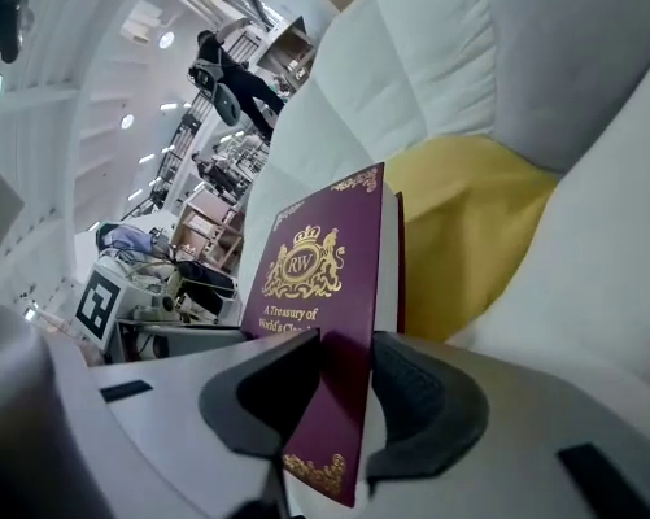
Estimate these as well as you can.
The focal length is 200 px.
- the surface at <362, 158> depth estimate (mm): 371
- line length the surface at <314, 173> to the surface at <362, 158> (mm): 119
- closer: the surface at <415, 162> or the surface at <314, 173>: surface at <415, 162>
